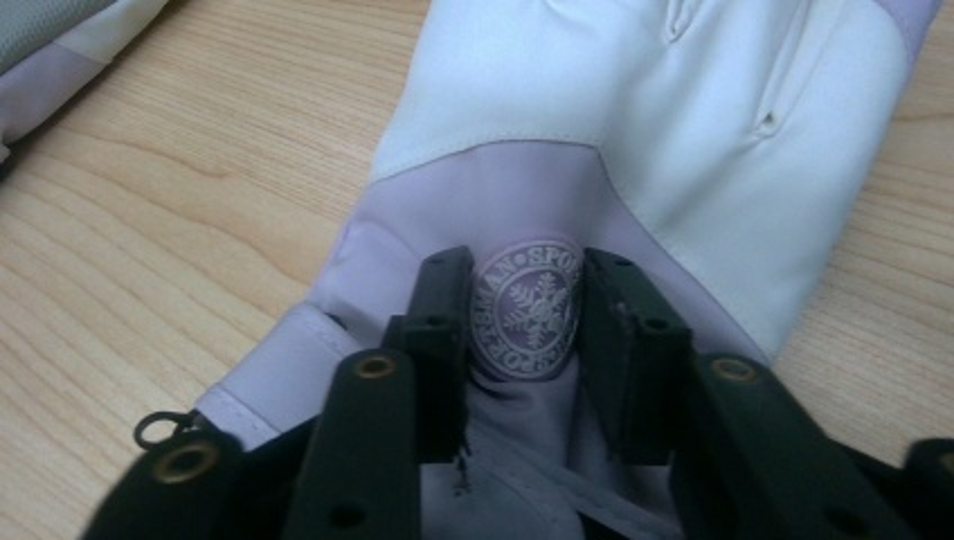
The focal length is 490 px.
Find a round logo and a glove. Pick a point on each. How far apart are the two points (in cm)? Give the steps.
Round logo: at (525, 309), depth: about 9.2 cm
Glove: at (64, 39), depth: about 15.9 cm
Gap in the image plane: about 16.6 cm
Depth gap = 15.9 - 9.2 = 6.7 cm
Straight-line distance = sqrt(gap in the image plane^2 + depth gap^2) = sqrt(16.6^2 + 6.7^2) = 17.9 cm
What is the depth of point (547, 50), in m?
0.10
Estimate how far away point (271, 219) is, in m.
0.14
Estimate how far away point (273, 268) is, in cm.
13.8
